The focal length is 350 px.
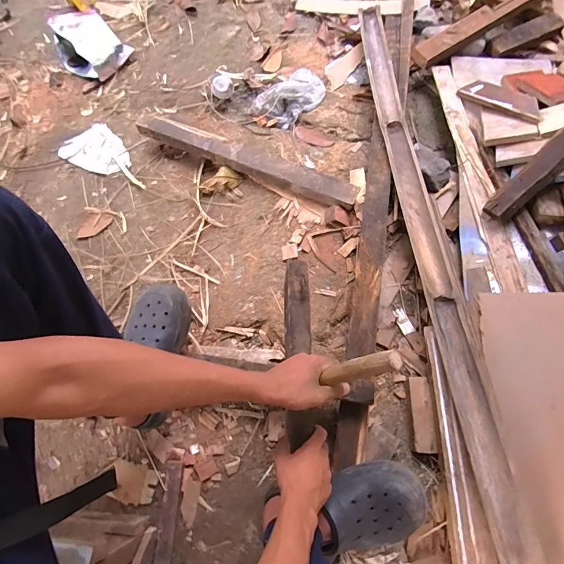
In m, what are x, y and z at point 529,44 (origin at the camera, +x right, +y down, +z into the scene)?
(0.800, -0.769, 1.135)

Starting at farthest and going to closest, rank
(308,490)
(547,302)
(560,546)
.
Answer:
(547,302)
(560,546)
(308,490)

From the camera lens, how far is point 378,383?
781 millimetres

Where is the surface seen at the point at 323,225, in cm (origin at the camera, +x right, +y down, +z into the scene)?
(10.9, -14.9, 92.2)

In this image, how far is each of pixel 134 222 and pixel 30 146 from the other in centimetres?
43.9

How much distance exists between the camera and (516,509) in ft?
1.887

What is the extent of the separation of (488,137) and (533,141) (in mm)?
101

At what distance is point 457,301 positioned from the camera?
72.2 cm

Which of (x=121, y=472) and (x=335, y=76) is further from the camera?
(x=335, y=76)

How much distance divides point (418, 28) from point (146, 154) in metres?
0.961

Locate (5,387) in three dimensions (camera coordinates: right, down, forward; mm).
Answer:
(-224, 85, 284)

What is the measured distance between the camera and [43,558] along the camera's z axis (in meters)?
0.360

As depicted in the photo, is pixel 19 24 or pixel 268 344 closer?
pixel 268 344

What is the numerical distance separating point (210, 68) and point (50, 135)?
555 mm

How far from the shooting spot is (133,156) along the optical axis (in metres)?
1.044

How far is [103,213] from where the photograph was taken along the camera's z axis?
3.118ft

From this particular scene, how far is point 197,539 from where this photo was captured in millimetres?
669

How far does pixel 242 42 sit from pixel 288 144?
0.490m

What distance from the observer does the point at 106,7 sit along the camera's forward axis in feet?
4.235

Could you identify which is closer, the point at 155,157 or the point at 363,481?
the point at 363,481

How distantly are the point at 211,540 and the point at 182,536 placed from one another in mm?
57

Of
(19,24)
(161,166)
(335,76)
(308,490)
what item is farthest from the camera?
(19,24)

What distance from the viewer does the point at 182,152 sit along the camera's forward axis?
1010 mm
